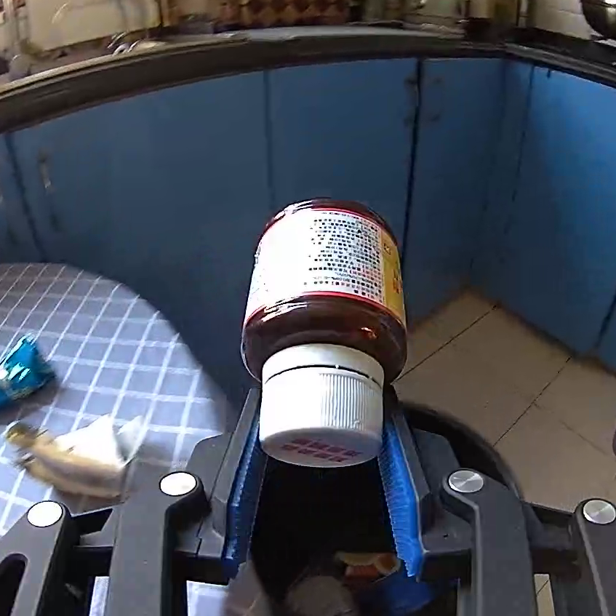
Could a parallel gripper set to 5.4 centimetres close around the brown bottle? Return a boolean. True
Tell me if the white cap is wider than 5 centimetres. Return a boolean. False
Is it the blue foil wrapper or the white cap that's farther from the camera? The blue foil wrapper.
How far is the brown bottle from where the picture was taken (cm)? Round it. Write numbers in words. Ten centimetres.
